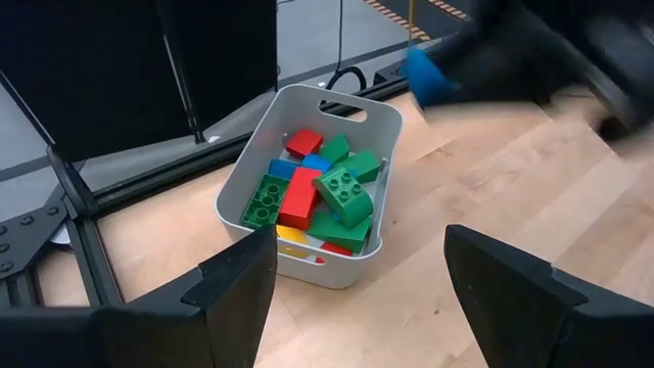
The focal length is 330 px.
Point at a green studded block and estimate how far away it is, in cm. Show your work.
Position in the image: (262, 210)
Edge pixels: (252, 198), (279, 207)
Size in pixels = √((279 - 252)² + (207 - 198)²) = 28 px
True size ≈ 3.0 cm
Distance = focal length · true size / size in pixels = 330 · 3.0 / 28 = 35.4 cm
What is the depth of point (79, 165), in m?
1.42
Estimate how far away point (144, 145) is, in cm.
151.0
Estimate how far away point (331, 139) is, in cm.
41.5
